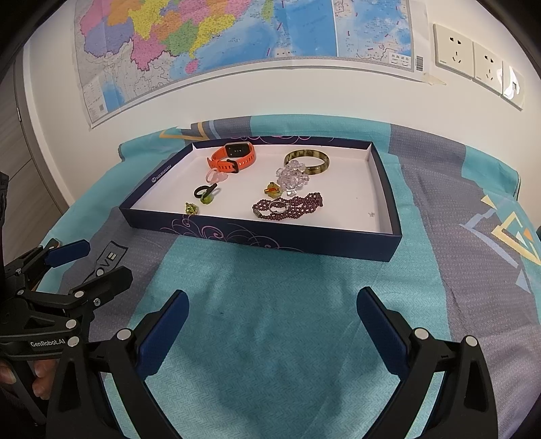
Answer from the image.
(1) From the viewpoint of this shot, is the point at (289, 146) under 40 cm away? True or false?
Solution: true
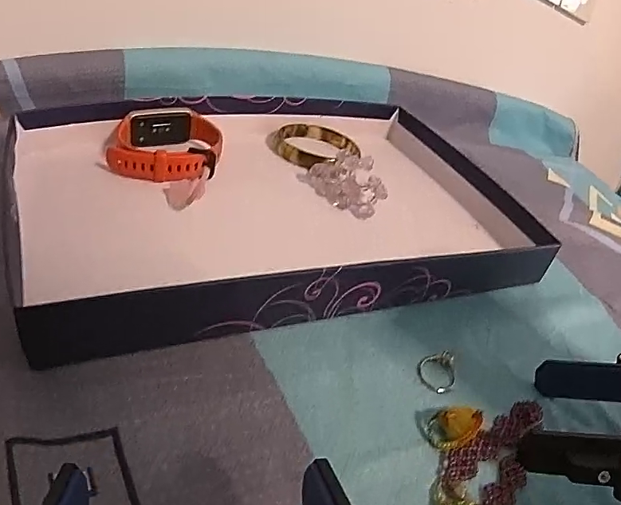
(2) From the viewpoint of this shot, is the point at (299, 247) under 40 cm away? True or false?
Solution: true
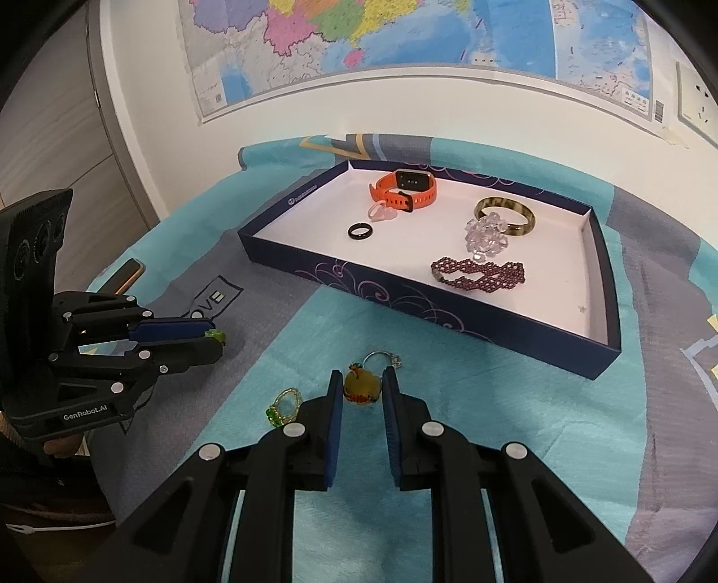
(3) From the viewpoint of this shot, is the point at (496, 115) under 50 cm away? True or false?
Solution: true
